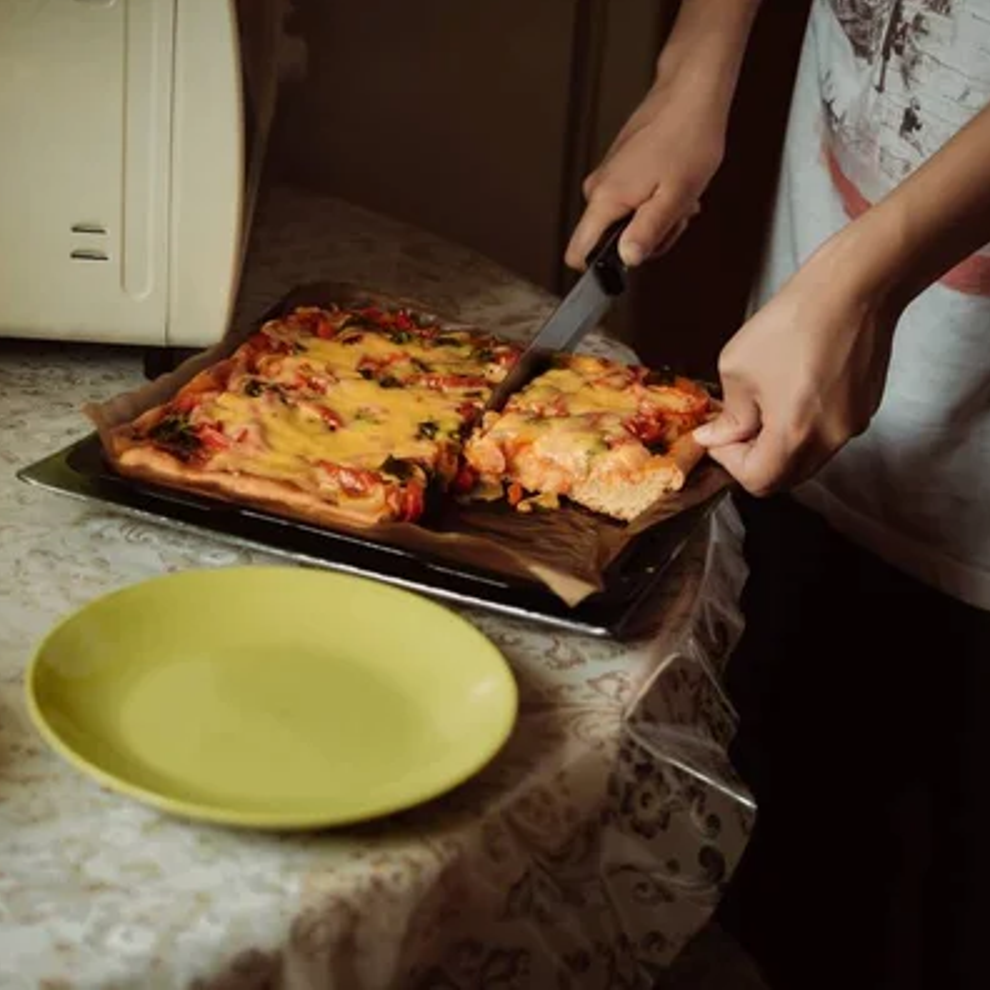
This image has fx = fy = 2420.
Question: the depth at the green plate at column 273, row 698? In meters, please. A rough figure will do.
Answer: Roughly 1.09 m.

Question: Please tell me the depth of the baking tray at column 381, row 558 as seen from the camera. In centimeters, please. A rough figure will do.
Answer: Roughly 120 cm.

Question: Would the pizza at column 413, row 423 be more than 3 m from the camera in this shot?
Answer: No.

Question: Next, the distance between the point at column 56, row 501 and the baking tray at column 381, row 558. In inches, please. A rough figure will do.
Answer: Roughly 7 in.

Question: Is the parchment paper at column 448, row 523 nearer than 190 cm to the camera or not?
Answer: Yes.

